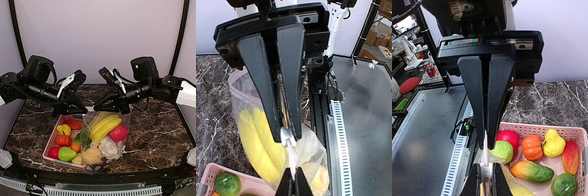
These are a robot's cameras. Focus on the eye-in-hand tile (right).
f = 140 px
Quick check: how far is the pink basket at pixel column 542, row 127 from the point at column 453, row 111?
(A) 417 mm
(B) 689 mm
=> (A)
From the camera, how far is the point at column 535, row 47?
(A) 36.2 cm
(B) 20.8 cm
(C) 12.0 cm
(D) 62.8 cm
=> (C)
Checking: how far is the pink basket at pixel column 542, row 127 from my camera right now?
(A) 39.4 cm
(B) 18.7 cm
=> (A)
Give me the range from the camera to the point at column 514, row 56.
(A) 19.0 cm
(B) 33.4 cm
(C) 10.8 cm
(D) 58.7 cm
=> (C)
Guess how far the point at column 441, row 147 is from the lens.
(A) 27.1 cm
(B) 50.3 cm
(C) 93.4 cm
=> (B)
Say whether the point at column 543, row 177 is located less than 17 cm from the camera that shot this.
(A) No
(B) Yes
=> (A)
